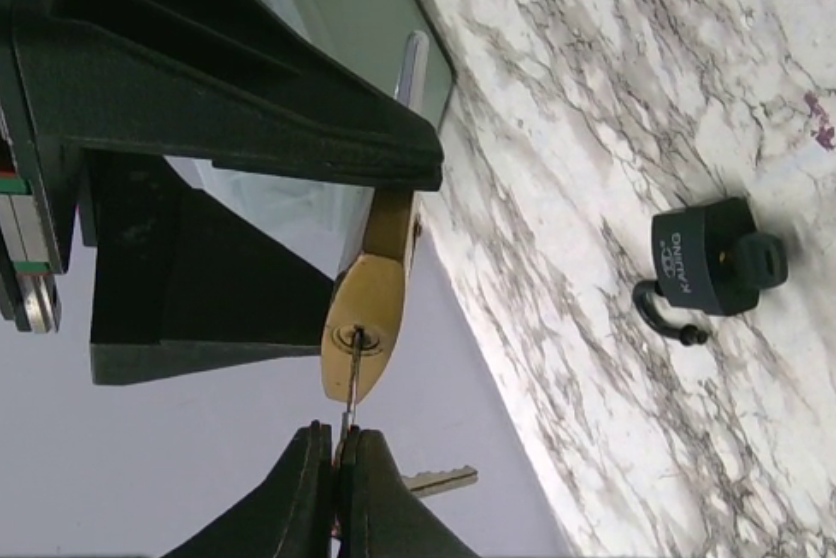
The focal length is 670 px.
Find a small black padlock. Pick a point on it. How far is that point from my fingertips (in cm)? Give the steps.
Where the fingertips would meet: pixel (344, 444), depth: about 14.9 cm
Small black padlock: pixel (717, 264), depth: about 32.1 cm
Forward = object depth - fingertip depth = 32.1 - 14.9 = 17.2 cm
Right of the fingertips: about 17.2 cm
Down from the fingertips: about -6.4 cm
Distance = sqrt(forward^2 + right^2 + down^2) = sqrt(17.2^2 + 17.2^2 + (-6.4)^2) = 25.2 cm
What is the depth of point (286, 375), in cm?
73.8
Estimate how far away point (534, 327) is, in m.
0.602
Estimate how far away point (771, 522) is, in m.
0.396
